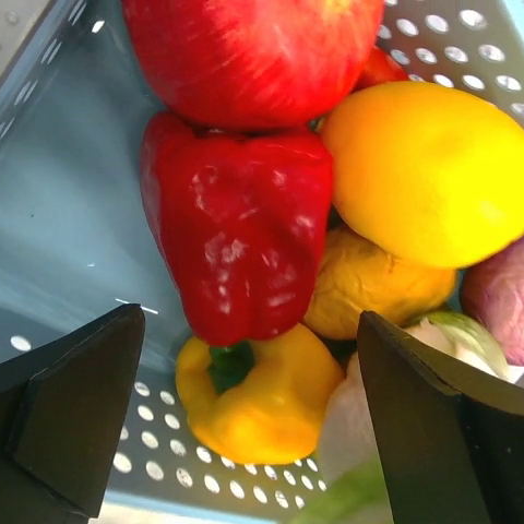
The red pepper at (236,204) is roughly 64 millimetres across.
